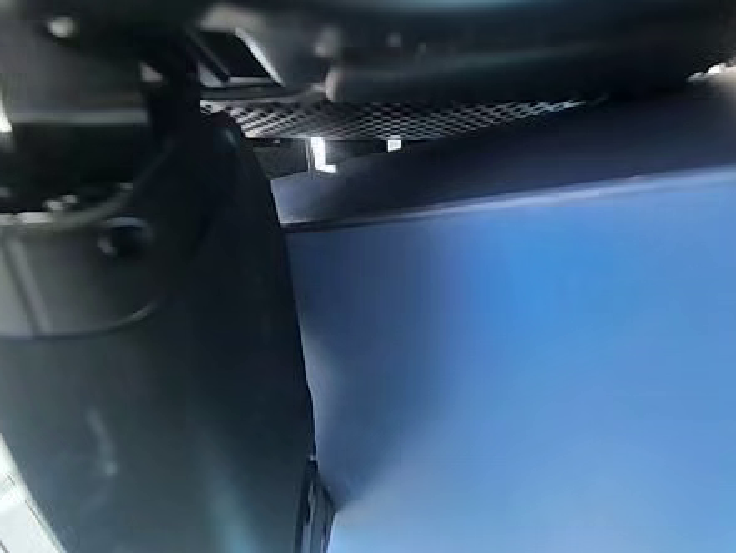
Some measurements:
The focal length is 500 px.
estimated 3D distance, the point at [205, 533] to the blue folder seen at [581, 420] - 2in
the point at [385, 360] camera range - 3in
Distance (the point at [400, 265], the point at [288, 395]) - 1in
distance the point at [385, 360] to the point at [645, 115] - 2in
the point at [631, 194] distance to camera - 2in
the point at [288, 395] depth - 3in
